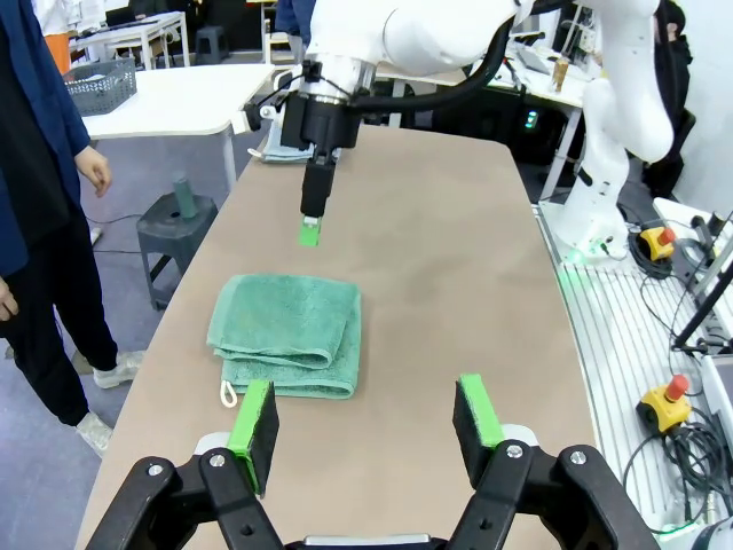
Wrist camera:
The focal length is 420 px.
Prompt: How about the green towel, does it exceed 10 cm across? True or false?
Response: true

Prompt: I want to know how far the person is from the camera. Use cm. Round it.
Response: Depth: 65 cm.

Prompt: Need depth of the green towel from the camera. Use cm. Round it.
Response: Close to 50 cm.

